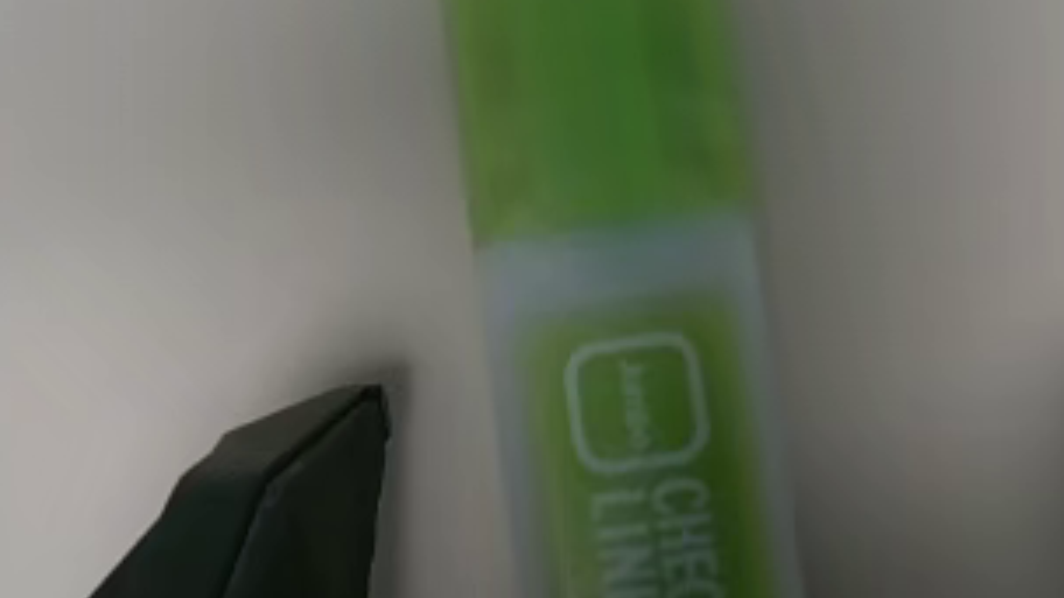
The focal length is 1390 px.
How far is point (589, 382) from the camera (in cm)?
11.6
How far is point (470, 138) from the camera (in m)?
0.122
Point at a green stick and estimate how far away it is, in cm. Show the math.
Location: (624, 477)
Edges: (500, 441), (771, 406)
Apparent span = sqrt((771 - 500)**2 + (441 - 406)**2) = 273 px
True span ~ 2.3 cm
Depth = focal length * true span / apparent span = 1390 * 2.3 / 273 = 11.7 cm
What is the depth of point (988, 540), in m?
0.124
